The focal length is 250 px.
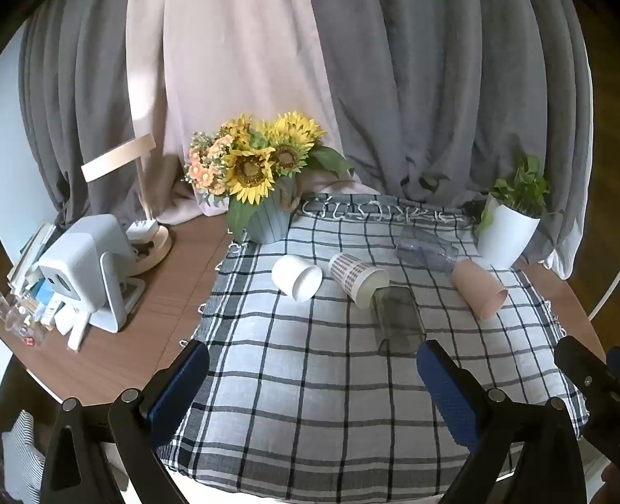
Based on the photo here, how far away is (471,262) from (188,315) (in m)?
0.517

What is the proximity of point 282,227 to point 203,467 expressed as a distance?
1.525 feet

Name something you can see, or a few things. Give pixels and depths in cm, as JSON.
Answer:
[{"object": "checked cloth", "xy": [316, 403], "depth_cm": 27.6}]

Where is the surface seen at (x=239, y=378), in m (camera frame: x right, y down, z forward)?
(-0.097, 0.169, 0.303)

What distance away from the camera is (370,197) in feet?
2.024

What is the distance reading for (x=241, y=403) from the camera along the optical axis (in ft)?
0.898

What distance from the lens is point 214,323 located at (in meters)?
0.373

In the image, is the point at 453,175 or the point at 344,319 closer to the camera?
the point at 344,319

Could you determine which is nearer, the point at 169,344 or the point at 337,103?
the point at 169,344

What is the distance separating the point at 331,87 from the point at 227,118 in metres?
0.249

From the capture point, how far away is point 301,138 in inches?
16.88

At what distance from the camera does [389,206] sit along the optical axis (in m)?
0.604

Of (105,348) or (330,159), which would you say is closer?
(105,348)

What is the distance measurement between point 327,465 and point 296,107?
620 millimetres

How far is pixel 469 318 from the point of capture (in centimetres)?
36.6

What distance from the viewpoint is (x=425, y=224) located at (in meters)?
0.591

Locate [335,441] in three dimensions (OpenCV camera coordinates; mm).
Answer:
(29, 220, 233)

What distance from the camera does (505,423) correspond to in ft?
0.144
